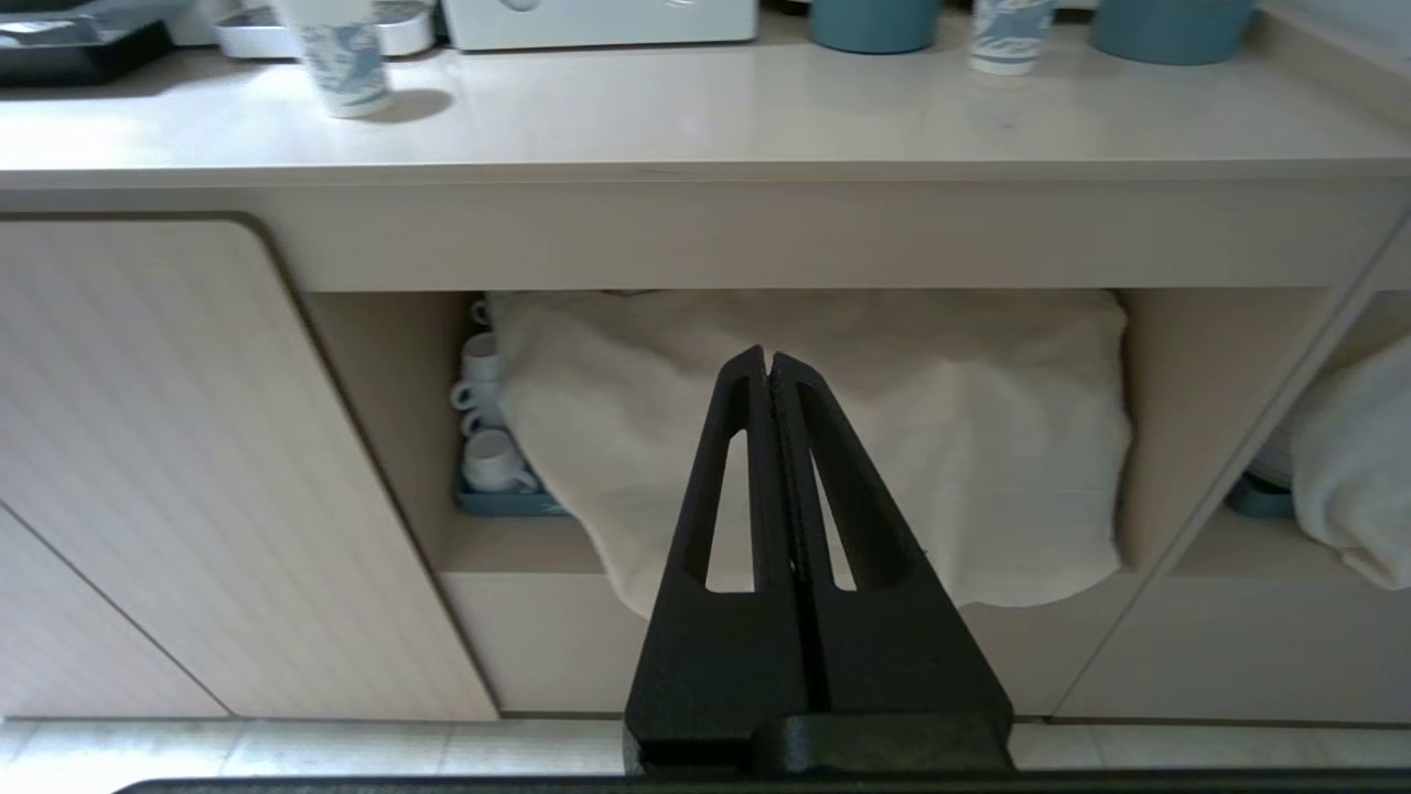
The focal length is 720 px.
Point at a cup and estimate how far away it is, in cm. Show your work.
Position in the image: (492, 464)
Edge pixels: (499, 430), (501, 492)
Size in the image = sqrt((501 - 499)^2 + (492 - 430)^2) = 62 px
Actual size ≈ 7.3 cm
Depth = focal length * actual size / size in the image = 720 * 7.3 / 62 = 84.8 cm
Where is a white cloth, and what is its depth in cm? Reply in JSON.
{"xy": [972, 376], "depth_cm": 74.3}
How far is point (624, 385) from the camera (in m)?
0.793
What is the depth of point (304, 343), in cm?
57.3
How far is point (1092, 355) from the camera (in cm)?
78.3
